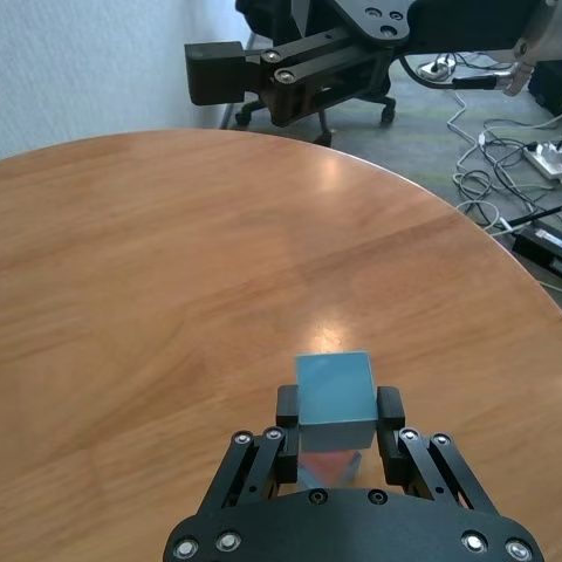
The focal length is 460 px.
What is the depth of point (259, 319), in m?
0.309
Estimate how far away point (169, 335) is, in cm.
30.0
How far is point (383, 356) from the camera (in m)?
0.292
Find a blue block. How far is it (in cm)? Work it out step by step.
Position in the image: (336, 386)
Edges: (334, 354), (340, 450)
Span in pixels = √((340 - 334)² + (450 - 354)²) = 96 px
Actual span ≈ 3.8 cm
Distance from the camera = focal length × actual span / span in pixels = 460 × 3.8 / 96 = 18.2 cm
